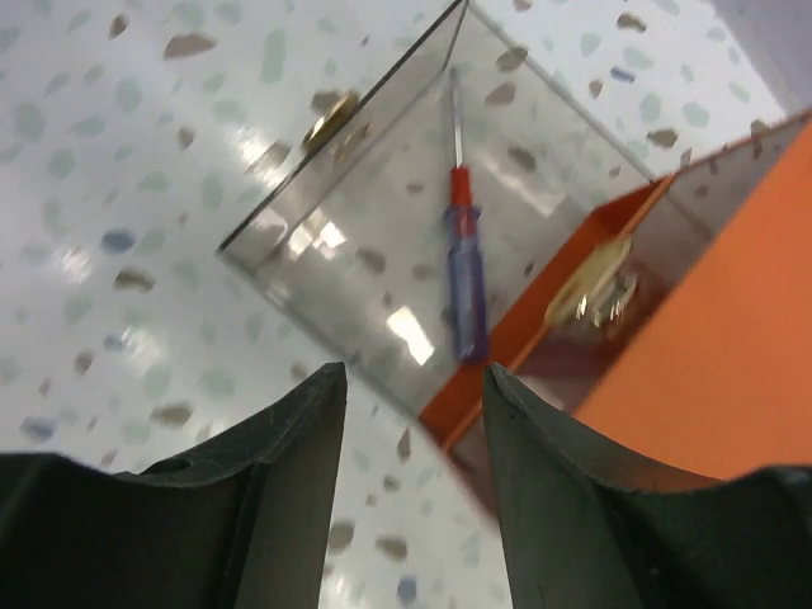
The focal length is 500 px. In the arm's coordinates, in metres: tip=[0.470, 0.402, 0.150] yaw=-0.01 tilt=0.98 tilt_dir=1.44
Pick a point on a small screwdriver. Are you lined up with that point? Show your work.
Small screwdriver: pixel (466, 279)
Going straight down, the gripper lands at: (375, 366)
Gap right in the image ≈ 0.046 m
Gap up in the image ≈ 0.046 m
Image right, in the arm's axes = (cos(yaw), sin(yaw)) = (cos(-0.01), sin(-0.01)) = (1.000, -0.010)
Image up, in the arm's axes = (-sin(yaw), cos(yaw)) = (0.010, 1.000)
Move = gap right × image right + gap up × image up = 0.046 × (1.000, -0.010) + 0.046 × (0.010, 1.000) = (0.046, 0.046) m
New position = tip + move = (0.470, 0.402) + (0.046, 0.046) = (0.516, 0.448) m
Length of the move = √(0.046² + 0.046²) = 0.065 m
Lined up (within 0.02 m)? 0.065 ≥ 0.02, so no
